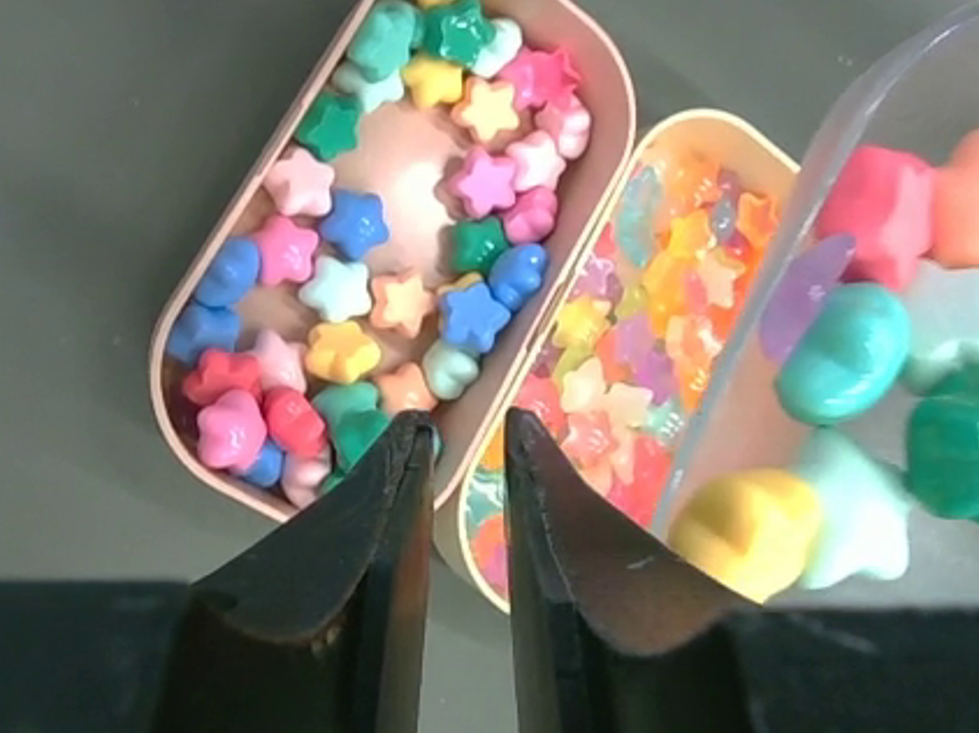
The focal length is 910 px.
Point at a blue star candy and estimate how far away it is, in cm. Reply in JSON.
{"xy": [472, 316], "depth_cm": 29.5}
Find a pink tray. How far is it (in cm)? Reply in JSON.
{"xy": [409, 147], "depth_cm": 31.6}
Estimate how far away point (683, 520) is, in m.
0.13
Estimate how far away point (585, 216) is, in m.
0.30
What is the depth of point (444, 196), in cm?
32.1
